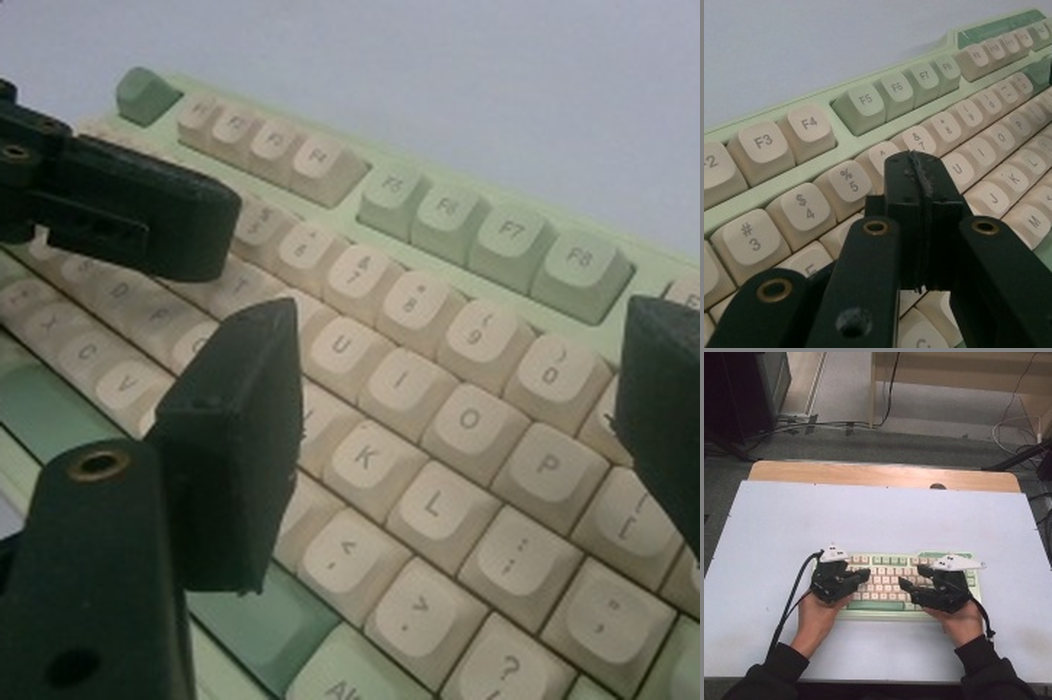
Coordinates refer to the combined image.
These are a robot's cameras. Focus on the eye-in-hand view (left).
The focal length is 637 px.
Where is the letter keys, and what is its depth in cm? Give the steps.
Location: (462, 432)
Endpoints: (451, 466), (496, 398)
Apparent size = sqrt((496 - 451)^2 + (466 - 398)^2) = 82 px
Real size: about 1.7 cm
Depth = focal length * real size / apparent size = 637 * 1.7 / 82 = 13.2 cm
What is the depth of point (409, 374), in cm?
14.4
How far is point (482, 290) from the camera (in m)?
0.16
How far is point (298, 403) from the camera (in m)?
0.10
